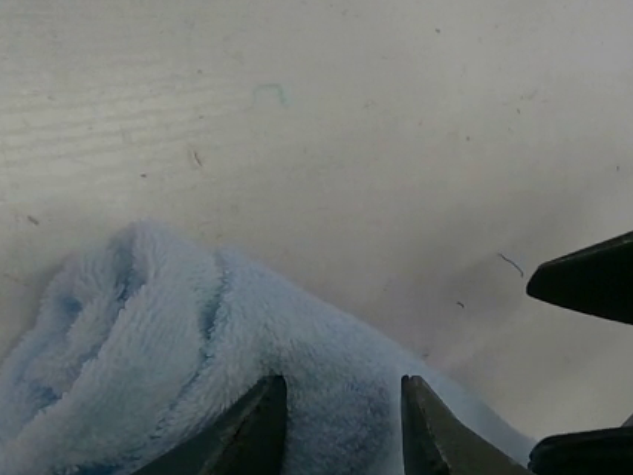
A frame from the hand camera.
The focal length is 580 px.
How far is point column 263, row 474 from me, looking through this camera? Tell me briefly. Maybe 4.4 inches.
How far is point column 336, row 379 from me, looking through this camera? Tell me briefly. Maybe 5.9 inches.
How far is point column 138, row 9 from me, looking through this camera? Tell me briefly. Maybe 7.0 inches.
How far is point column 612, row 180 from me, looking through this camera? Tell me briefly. Maybe 13.9 inches.
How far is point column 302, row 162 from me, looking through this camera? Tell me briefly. Maybe 8.2 inches.
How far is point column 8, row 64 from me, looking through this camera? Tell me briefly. Maybe 6.1 inches.
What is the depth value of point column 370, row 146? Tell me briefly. Roughly 9.0 inches from the viewpoint.
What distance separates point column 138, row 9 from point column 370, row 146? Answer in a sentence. They're about 3.7 inches apart.
